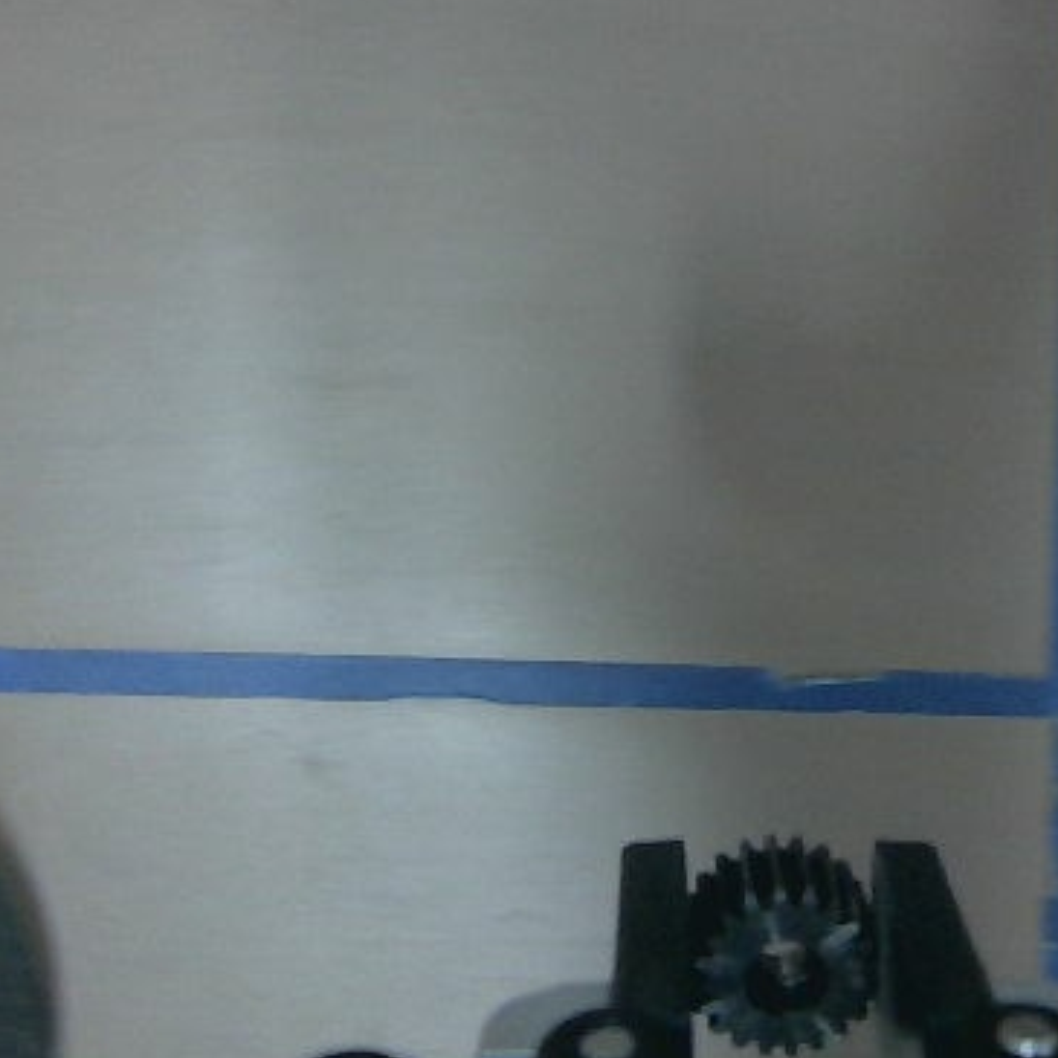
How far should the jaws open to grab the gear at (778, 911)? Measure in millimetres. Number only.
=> 17
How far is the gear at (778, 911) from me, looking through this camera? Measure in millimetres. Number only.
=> 141
